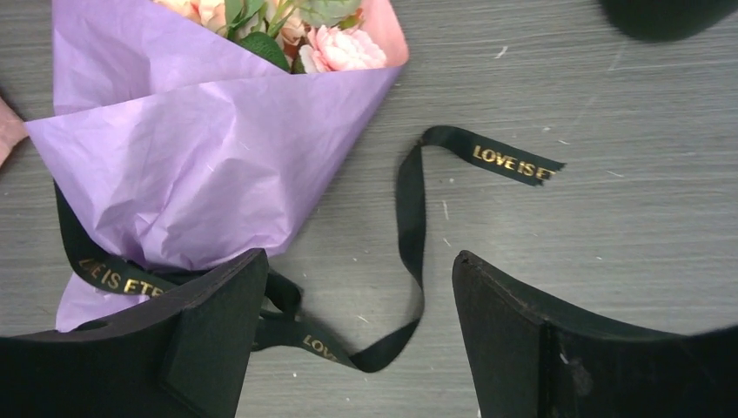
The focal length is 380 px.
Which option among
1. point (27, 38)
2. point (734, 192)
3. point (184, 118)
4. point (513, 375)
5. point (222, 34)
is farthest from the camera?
point (27, 38)

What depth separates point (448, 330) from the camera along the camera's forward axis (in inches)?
12.24

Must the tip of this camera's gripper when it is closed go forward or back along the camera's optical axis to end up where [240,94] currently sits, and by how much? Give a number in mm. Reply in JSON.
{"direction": "forward", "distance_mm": 60}

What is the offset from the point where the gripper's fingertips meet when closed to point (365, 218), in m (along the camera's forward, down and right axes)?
(0.164, -0.014, 0.004)

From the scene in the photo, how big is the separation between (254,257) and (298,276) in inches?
7.35

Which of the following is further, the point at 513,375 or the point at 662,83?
the point at 662,83

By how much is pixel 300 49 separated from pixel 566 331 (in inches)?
9.36

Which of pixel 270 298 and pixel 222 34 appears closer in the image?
pixel 222 34

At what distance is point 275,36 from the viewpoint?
25.5 centimetres

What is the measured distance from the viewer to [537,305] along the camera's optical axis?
89 millimetres

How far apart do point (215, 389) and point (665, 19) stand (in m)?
0.363

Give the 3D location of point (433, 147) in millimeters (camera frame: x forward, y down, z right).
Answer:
(309, -54, 57)

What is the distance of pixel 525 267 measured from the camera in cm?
30.6

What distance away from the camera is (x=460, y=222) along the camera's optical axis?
0.309m

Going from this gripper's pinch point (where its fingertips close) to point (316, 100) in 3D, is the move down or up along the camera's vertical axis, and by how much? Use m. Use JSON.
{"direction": "up", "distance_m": 0.088}

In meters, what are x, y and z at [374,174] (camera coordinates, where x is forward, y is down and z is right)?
(0.313, -0.032, 0.008)

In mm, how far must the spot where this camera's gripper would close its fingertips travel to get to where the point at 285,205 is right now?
115

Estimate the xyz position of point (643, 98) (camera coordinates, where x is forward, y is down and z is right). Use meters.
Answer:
(0.297, -0.092, 0.223)

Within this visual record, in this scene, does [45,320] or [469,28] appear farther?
[45,320]

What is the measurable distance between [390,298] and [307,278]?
2.81 inches

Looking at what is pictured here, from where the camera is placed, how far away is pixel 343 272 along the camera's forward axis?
1.036ft

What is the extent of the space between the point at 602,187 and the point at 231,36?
0.301 m

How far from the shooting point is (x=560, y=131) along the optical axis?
302mm

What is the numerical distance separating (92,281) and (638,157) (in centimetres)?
41.5

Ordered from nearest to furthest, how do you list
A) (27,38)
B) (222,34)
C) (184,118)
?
(184,118)
(222,34)
(27,38)

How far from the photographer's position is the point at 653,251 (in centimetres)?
29.9

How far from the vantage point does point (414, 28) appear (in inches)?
12.13
